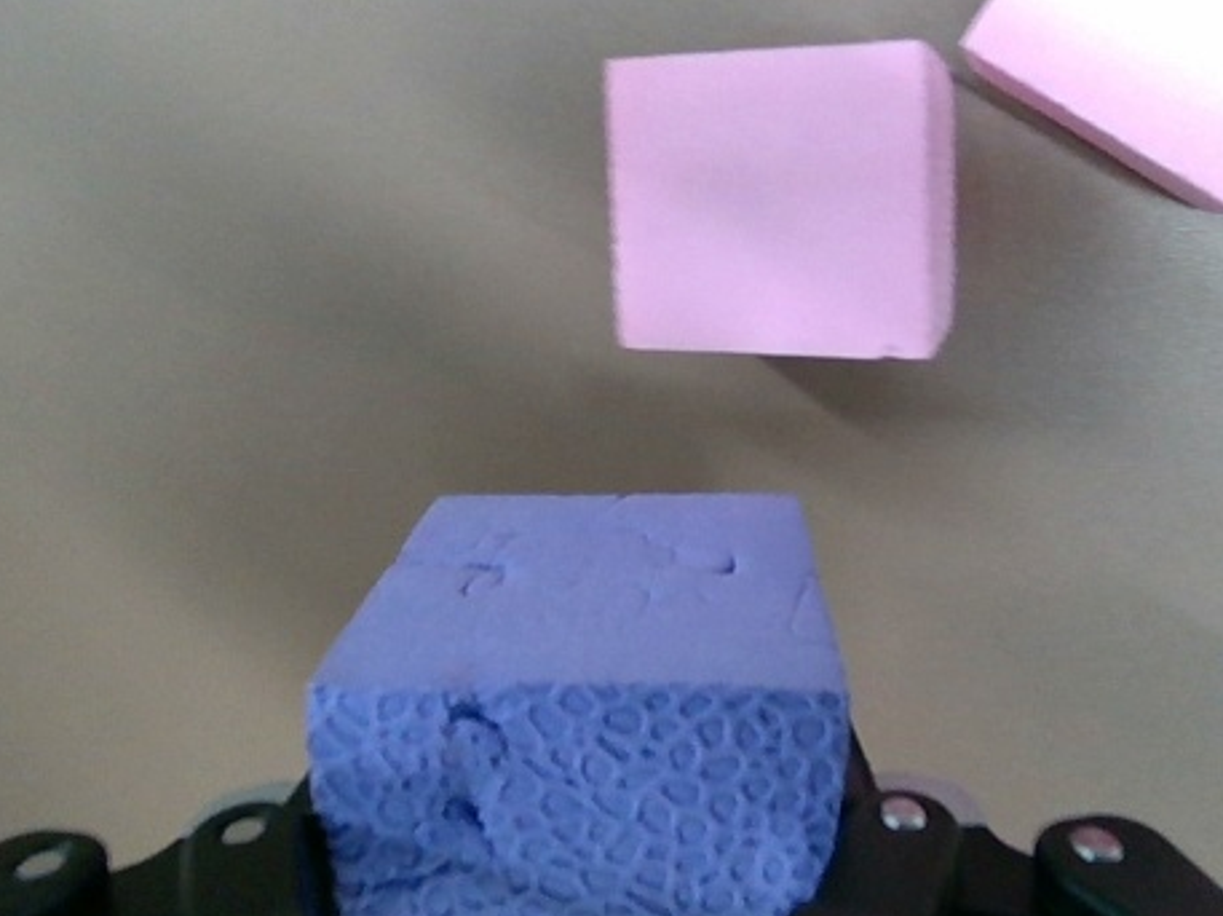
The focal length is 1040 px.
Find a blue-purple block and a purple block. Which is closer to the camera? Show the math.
Blue-purple block: at (576, 716), depth ≈ 11.3 cm
Purple block: at (780, 175), depth ≈ 19.6 cm
Compare the depths: 11.3 < 19.6
Answer: blue-purple block
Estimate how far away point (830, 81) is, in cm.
19.0
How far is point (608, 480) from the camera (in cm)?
28.3
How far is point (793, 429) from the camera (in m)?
0.265
